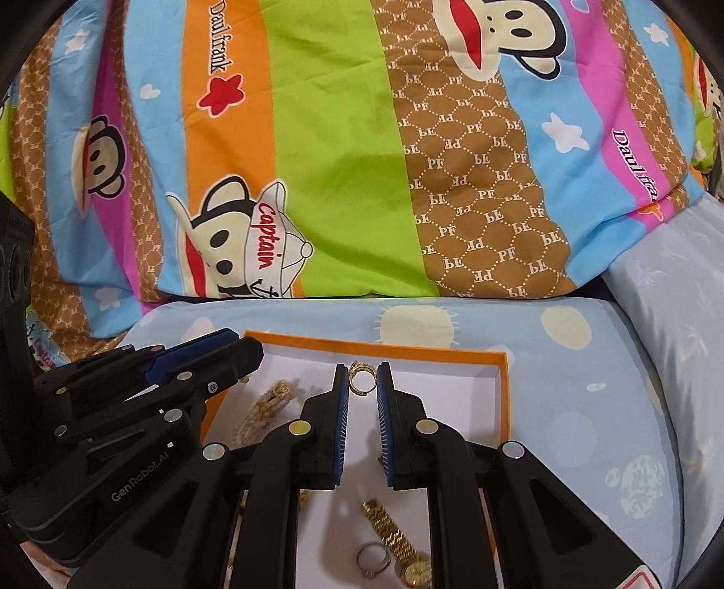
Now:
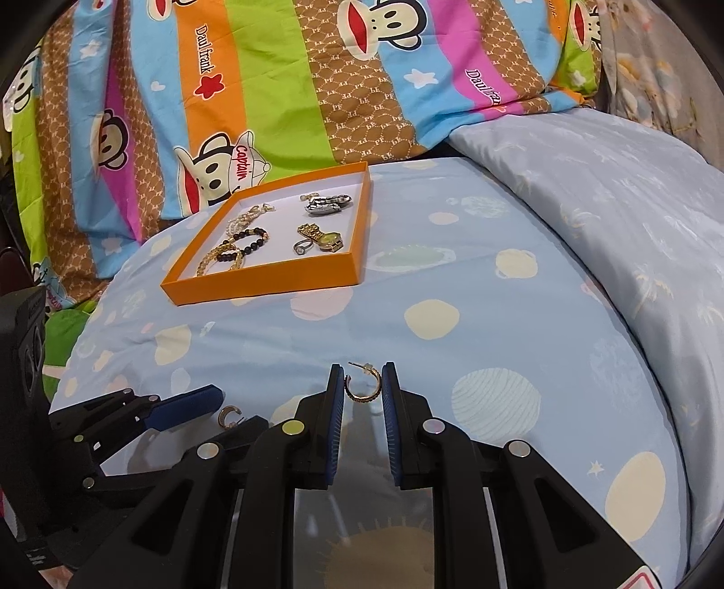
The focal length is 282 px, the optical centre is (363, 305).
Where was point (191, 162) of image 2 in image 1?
[189, 223]
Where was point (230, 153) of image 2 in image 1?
[248, 213]
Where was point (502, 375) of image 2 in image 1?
out of view
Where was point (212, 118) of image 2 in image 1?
[223, 151]
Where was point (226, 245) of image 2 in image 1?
hidden
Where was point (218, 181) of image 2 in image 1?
[229, 264]
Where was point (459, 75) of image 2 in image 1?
[607, 138]
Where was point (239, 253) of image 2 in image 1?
hidden
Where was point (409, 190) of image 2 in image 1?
[561, 433]
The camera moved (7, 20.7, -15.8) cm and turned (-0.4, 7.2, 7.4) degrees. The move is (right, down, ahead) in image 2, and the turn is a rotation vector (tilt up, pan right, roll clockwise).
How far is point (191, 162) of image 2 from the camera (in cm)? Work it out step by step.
Same point in image 1: (189, 223)
Lens distortion: too large to triangulate
Estimated depth ≈ 42.5 cm
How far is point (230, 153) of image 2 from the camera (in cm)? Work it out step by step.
Same point in image 1: (248, 213)
Lens distortion: too large to triangulate
Estimated depth ≈ 45.4 cm
